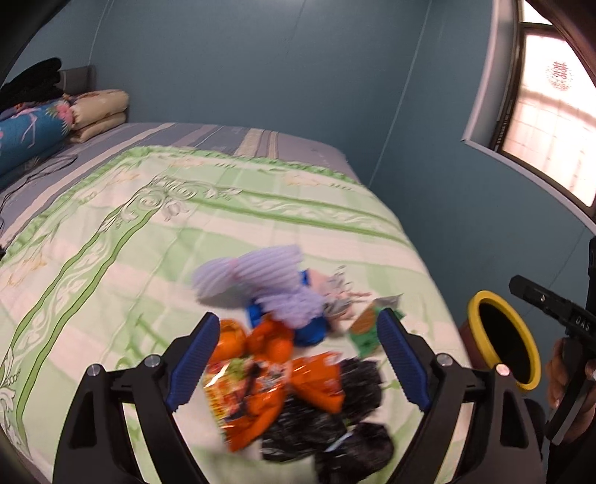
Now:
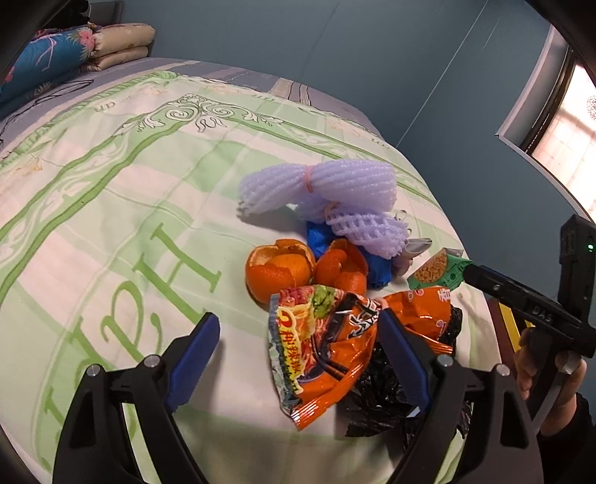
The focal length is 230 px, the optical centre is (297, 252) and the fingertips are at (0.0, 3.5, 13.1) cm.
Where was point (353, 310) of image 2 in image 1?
[263, 373]
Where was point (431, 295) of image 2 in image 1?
[318, 362]
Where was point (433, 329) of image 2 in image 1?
[327, 386]
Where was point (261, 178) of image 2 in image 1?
[202, 273]
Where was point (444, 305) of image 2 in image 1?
[329, 370]
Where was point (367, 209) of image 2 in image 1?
[281, 289]
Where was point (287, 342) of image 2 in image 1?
[212, 396]
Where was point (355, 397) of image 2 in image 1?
[275, 433]
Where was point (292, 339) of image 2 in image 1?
[216, 394]
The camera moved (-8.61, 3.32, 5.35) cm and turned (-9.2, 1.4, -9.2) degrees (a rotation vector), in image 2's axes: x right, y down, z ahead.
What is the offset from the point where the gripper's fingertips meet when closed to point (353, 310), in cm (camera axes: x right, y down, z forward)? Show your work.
Match in image 1: (263, 373)
Lens distortion: too large to triangulate
Estimated depth: about 13.8 cm
Right of the camera: about 3.5 cm
Down from the camera: about 3.6 cm
Offset = (right, down, depth) - fingertips = (3.5, 3.6, 13.8) - (0.0, 3.5, 13.1) = (3.5, 0.1, 0.7) cm
Is that point where the fingertips would close? maybe
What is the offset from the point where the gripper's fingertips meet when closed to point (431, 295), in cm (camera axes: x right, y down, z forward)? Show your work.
Match in image 1: (318, 362)
Lens distortion: too large to triangulate
Estimated depth: about 13.0 cm
Right of the camera: about 8.8 cm
Down from the camera: about 2.8 cm
Offset = (right, down, depth) - fingertips = (8.8, 2.8, 13.0) - (0.0, 3.5, 13.1) = (8.8, -0.7, -0.1) cm
Is that point where the fingertips would close? no
